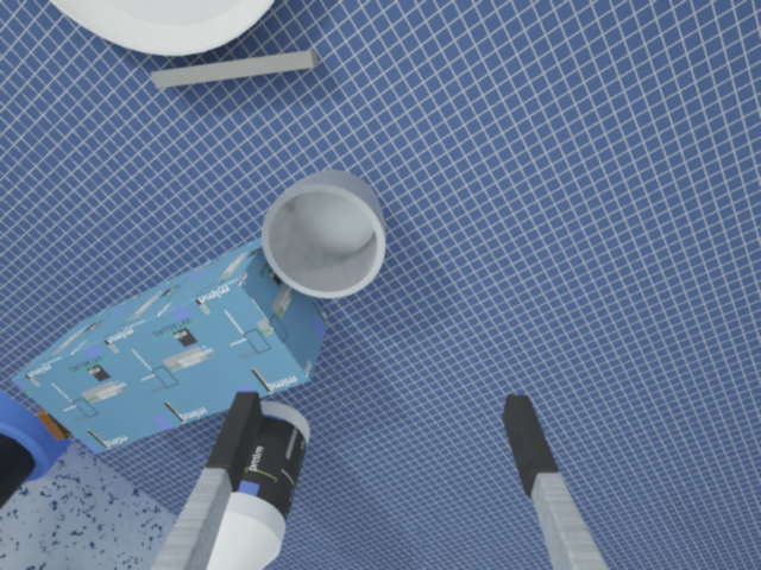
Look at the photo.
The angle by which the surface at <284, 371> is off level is 0 degrees.
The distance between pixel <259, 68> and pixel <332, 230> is 10.5 cm.
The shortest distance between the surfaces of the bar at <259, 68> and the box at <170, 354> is 9.7 cm.
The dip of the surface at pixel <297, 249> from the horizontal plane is 83 degrees.
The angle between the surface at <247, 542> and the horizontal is 54 degrees.
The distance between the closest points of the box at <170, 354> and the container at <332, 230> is 1.0 cm.
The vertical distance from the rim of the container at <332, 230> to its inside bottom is 4.5 cm.
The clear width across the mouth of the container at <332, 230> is 6.3 cm.
